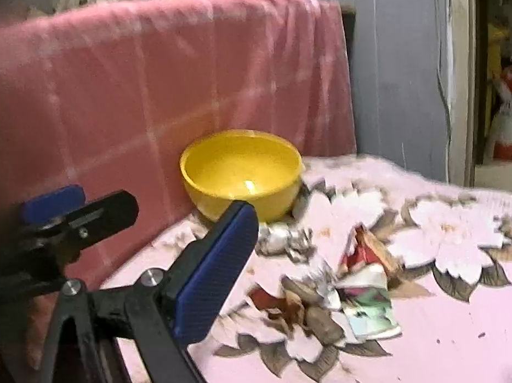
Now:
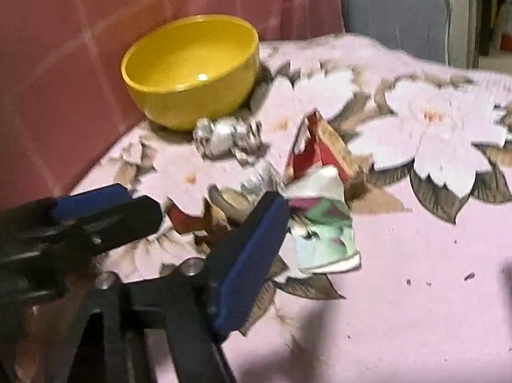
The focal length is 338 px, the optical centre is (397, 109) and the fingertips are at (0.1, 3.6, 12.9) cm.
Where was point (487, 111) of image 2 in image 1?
[488, 222]
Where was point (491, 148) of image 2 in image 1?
[492, 249]
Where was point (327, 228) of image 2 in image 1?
[373, 308]
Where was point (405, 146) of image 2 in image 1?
[428, 250]
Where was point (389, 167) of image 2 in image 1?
[416, 265]
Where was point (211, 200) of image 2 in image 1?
[284, 286]
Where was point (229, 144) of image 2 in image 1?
[284, 245]
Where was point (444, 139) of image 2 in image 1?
[457, 244]
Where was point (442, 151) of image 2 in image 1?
[456, 253]
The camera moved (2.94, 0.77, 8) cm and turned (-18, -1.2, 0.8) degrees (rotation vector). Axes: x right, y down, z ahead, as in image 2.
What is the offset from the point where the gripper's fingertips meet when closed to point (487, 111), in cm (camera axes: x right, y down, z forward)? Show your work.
Match in image 1: (488, 222)
Lens distortion: small
Corrected for the turn = (488, 222) rotated by (18, 1.2, -0.8) degrees = (492, 111)
Disparity in x = 492 - 487 = 5 px, too small to triangulate
Depth ≈ 23.5 cm
Right of the camera ≈ 6.4 cm
Down from the camera ≈ 0.2 cm
Offset = (right, down, depth) - fingertips = (6.4, 0.2, 23.5) - (0.1, 3.6, 12.9) = (6.3, -3.4, 10.6) cm
If I closed now, would that point be between the fingertips? no
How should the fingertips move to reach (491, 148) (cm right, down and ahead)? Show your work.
Match in image 1: (492, 249)
Lens distortion: too large to triangulate
Depth ≈ 20.7 cm
Right of the camera ≈ 6.0 cm
Down from the camera ≈ 2.5 cm
Offset = (right, down, depth) - fingertips = (6.0, 2.5, 20.7) - (0.1, 3.6, 12.9) = (5.9, -1.1, 7.8) cm
If I closed now, would that point be between the fingertips? no
